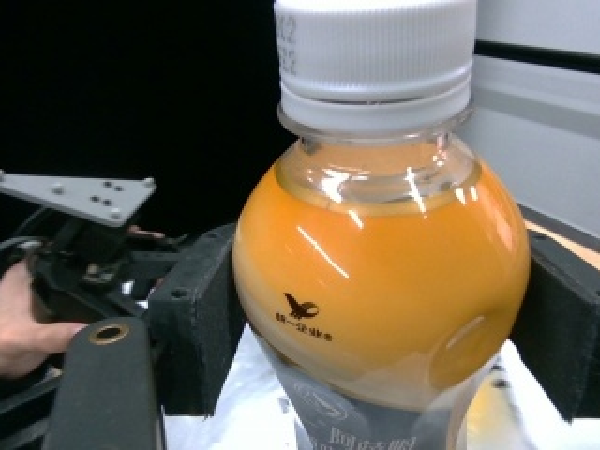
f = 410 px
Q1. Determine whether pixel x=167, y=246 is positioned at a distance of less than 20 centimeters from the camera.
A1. no

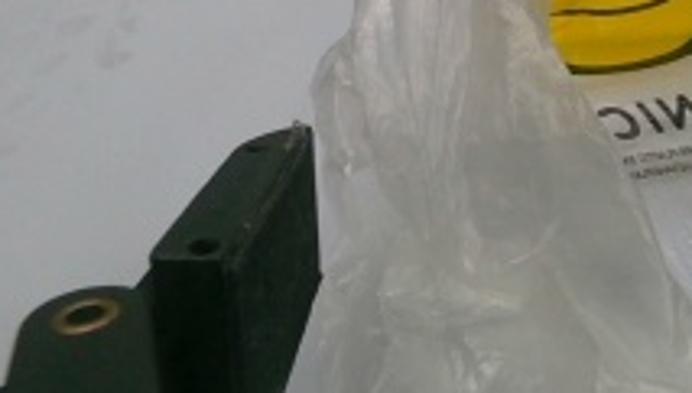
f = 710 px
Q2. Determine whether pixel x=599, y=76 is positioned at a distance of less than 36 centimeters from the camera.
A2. yes

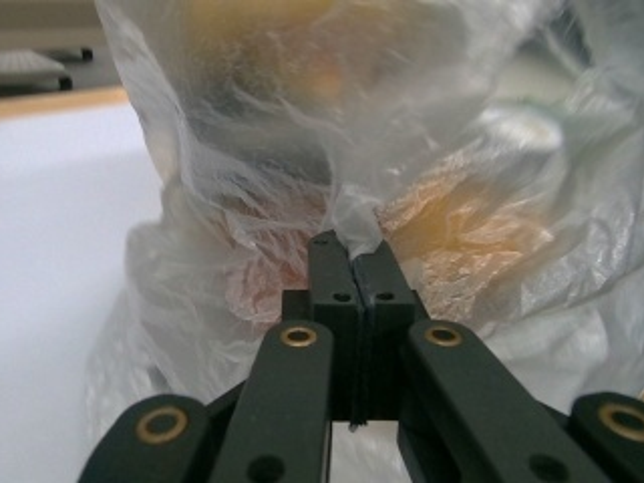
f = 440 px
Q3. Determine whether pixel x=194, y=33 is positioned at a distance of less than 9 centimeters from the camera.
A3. no

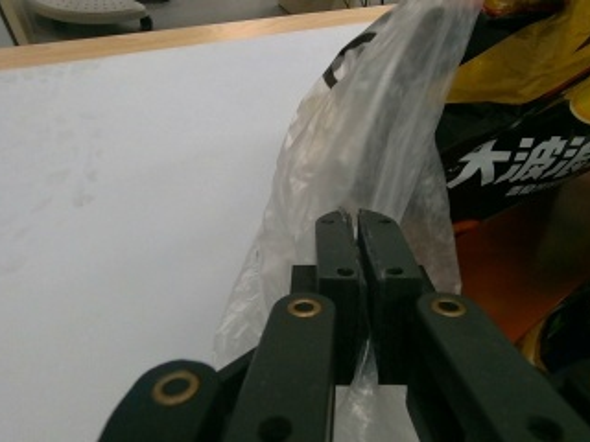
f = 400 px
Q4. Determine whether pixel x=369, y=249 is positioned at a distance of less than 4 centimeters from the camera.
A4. no

